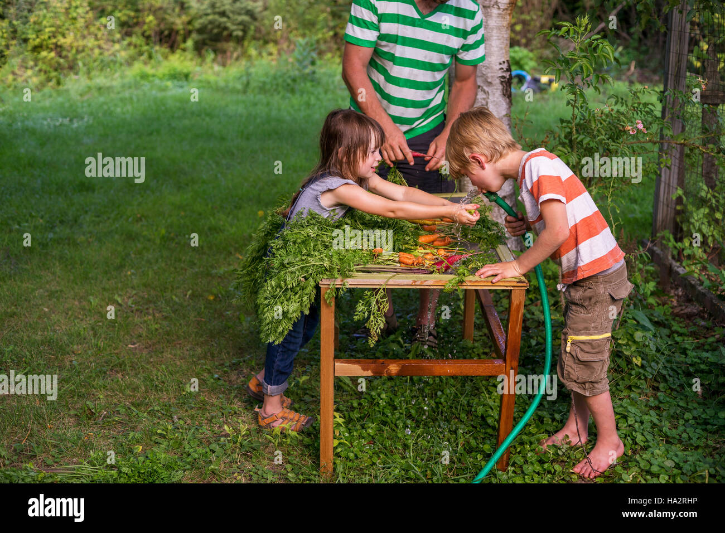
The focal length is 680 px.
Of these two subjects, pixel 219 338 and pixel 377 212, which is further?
pixel 219 338

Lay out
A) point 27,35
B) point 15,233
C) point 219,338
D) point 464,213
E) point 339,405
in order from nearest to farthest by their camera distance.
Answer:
point 464,213 < point 339,405 < point 219,338 < point 15,233 < point 27,35

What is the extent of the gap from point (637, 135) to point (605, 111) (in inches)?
11.1

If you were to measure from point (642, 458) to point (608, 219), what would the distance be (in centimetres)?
306

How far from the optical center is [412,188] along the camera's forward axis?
3.30 meters

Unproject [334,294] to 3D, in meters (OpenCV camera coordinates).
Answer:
(-0.11, 0.11, 2.61)

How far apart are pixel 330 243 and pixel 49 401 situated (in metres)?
1.80

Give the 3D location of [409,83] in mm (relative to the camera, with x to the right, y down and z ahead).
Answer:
(255, -989, 3697)

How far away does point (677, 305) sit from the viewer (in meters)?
4.65

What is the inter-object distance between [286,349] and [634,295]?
2.48 meters

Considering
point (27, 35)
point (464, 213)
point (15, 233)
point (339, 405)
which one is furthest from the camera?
point (27, 35)

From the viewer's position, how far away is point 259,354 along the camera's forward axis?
13.4 feet

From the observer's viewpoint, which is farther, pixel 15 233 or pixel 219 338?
pixel 15 233

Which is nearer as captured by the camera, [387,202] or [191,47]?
[387,202]

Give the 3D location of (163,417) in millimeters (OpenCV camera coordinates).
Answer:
(-1000, 757, 3424)

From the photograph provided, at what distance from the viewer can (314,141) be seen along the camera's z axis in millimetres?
8164

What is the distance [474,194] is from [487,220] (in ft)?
0.74

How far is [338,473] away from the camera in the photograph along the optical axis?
9.66 feet

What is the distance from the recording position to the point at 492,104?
14.9ft

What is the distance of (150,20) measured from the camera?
1395cm

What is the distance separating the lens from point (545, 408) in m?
3.44

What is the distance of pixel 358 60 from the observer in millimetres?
3596

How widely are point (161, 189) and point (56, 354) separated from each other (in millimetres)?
3112
